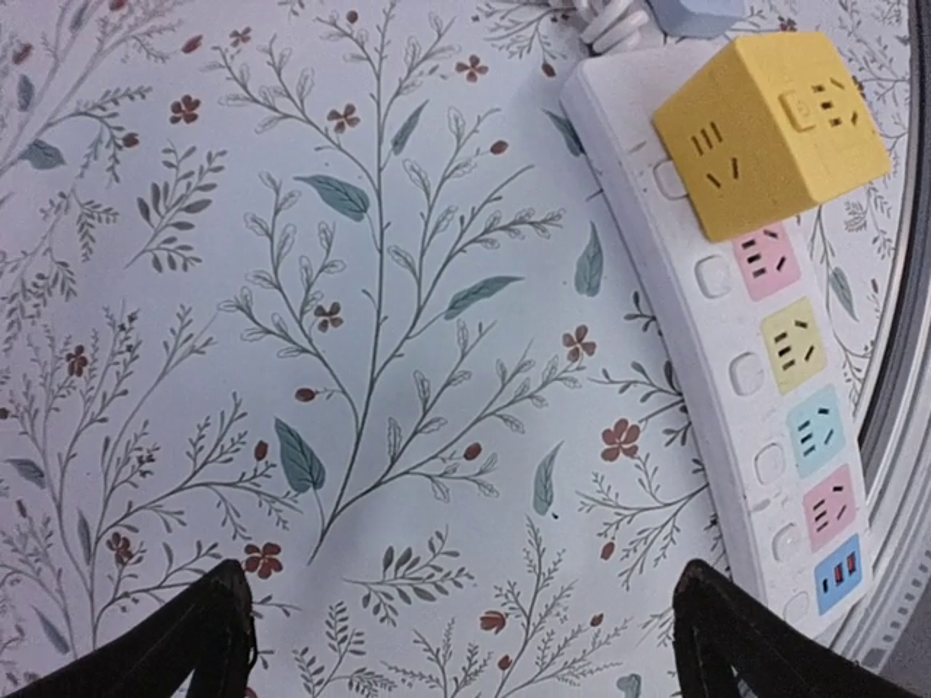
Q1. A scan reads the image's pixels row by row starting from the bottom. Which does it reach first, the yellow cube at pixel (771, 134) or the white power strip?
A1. the white power strip

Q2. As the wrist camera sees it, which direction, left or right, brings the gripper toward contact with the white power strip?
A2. right

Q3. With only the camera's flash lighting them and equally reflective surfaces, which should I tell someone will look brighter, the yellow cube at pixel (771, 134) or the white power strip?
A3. the yellow cube

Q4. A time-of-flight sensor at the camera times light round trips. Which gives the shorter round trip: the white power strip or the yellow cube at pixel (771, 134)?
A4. the yellow cube

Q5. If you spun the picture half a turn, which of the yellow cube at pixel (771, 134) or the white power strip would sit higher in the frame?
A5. the white power strip

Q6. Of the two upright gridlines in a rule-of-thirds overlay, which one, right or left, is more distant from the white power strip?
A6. left

